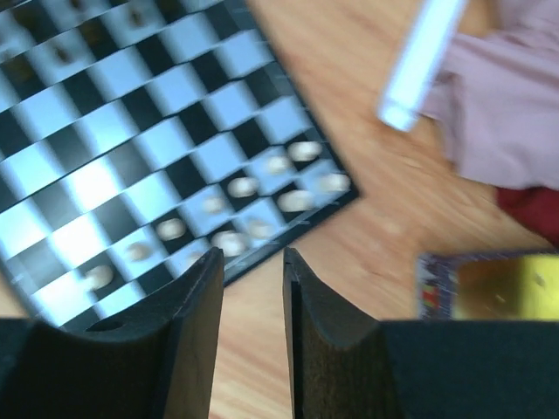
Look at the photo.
Input: The black-and-white chequered board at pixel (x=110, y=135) right of the gripper? Reply YES or NO.
Output: NO
Input: How far ahead of the fingertips is the black-and-white chequered board, measured along the gripper's pointing direction? (in inches) Digits only.
Output: 5.9
